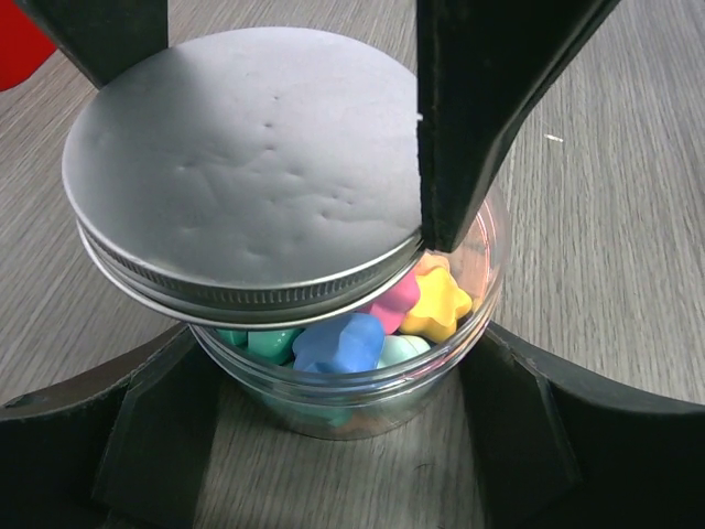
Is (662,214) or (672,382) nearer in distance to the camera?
(672,382)

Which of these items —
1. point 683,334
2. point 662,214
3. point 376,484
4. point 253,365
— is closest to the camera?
point 253,365

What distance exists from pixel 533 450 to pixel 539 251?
10.0 centimetres

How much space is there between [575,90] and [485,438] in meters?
0.196

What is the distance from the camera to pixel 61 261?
170mm

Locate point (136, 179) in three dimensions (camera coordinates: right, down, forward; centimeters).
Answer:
(-4.2, -1.7, 8.2)

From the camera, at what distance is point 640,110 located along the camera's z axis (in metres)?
0.220

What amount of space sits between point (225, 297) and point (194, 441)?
6.3 cm

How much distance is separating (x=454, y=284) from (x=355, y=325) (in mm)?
31

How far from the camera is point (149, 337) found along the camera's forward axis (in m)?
0.153

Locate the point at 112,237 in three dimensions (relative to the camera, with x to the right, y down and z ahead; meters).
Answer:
(-0.042, -0.005, 0.075)

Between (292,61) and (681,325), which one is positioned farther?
(681,325)

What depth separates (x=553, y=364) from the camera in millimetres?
96

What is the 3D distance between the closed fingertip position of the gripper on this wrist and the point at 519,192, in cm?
10.0

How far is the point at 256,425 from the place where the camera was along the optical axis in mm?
136

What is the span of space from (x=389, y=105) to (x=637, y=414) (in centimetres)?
7.4

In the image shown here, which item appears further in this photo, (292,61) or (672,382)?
(672,382)

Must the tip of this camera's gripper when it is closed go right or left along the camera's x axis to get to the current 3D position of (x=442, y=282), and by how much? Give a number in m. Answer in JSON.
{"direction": "right", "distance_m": 0.026}

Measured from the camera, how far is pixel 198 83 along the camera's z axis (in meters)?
0.099

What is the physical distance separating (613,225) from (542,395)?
125 mm

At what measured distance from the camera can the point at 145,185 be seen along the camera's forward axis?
81 mm

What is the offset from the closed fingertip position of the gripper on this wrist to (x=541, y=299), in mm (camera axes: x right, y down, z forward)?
(73, -6, 11)

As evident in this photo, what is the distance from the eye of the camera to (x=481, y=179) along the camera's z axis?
63 millimetres

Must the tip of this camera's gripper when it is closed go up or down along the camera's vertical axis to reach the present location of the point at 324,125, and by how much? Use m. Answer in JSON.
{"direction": "up", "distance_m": 0.049}

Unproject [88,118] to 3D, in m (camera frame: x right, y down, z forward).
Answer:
(-0.056, -0.032, 0.091)

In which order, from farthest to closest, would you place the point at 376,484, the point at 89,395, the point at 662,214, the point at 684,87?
the point at 684,87
the point at 662,214
the point at 376,484
the point at 89,395

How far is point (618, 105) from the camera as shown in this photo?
0.223m
